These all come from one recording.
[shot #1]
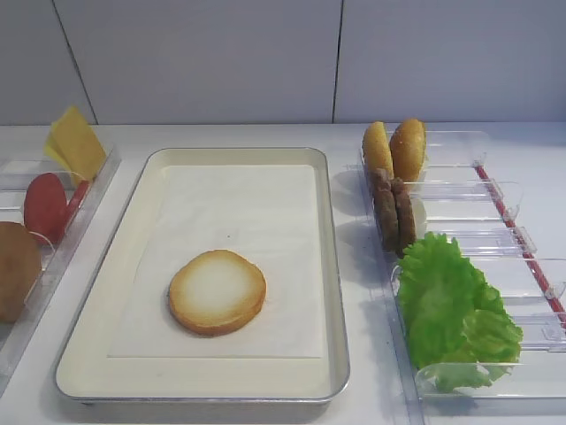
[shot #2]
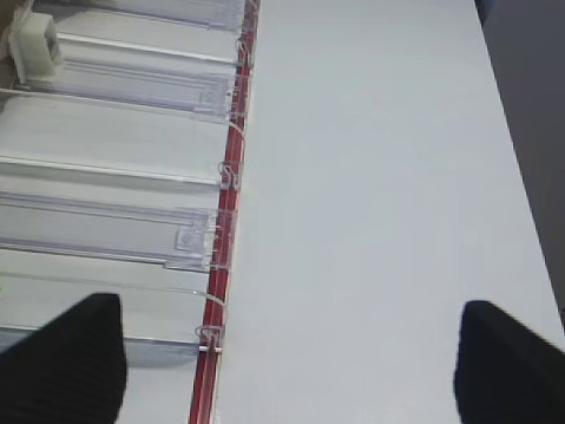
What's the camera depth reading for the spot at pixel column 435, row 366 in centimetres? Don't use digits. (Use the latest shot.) thirty-one centimetres
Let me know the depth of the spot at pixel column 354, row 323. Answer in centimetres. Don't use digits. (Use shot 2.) thirty-two centimetres
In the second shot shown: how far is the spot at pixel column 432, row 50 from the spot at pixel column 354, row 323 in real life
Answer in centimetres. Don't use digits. twenty-six centimetres
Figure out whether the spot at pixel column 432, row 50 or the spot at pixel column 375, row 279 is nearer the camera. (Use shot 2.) the spot at pixel column 375, row 279
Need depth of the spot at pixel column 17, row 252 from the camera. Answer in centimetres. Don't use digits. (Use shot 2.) thirty-one centimetres
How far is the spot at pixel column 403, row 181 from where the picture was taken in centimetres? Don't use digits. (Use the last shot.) thirty-eight centimetres
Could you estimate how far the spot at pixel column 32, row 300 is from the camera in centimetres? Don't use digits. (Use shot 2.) thirty centimetres
